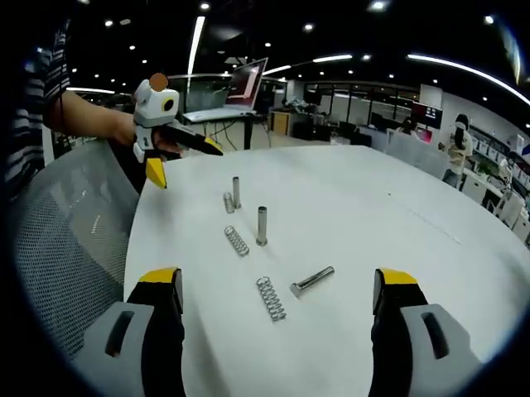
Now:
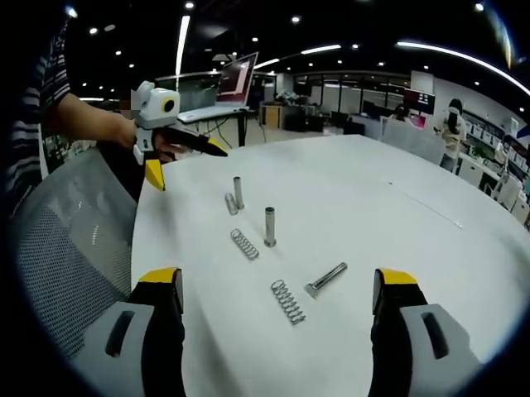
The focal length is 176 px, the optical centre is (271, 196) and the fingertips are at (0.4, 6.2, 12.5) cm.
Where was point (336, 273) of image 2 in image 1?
[323, 275]
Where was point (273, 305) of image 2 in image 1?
[257, 301]
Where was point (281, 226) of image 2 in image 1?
[274, 228]
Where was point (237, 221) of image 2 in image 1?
[233, 219]
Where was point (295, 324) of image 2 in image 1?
[275, 321]
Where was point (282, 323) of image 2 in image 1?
[265, 321]
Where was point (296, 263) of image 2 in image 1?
[285, 263]
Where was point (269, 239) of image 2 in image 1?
[261, 238]
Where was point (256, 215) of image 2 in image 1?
[251, 214]
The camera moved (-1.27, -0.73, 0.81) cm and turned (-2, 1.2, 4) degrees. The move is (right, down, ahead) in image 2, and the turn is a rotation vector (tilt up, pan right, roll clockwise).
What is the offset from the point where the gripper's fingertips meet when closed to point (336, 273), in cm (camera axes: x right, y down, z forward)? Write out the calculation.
Match in image 1: (323, 275)
Lens distortion: too large to triangulate
Depth by eye ≈ 18.4 cm
Right of the camera ≈ 7.8 cm
Down from the camera ≈ 9.1 cm
Offset = (right, down, depth) − fingertips = (7.8, 9.1, 18.4) − (0.4, 6.2, 12.5) = (7.4, 2.9, 5.9) cm
Between the fingers? no
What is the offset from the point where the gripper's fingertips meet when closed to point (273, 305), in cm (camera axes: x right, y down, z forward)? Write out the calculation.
Match in image 1: (257, 301)
Lens distortion: too large to triangulate
Depth by eye ≈ 15.7 cm
Right of the camera ≈ 0.2 cm
Down from the camera ≈ 11.3 cm
Offset = (right, down, depth) − fingertips = (0.2, 11.3, 15.7) − (0.4, 6.2, 12.5) = (-0.2, 5.1, 3.2) cm
Between the fingers? no
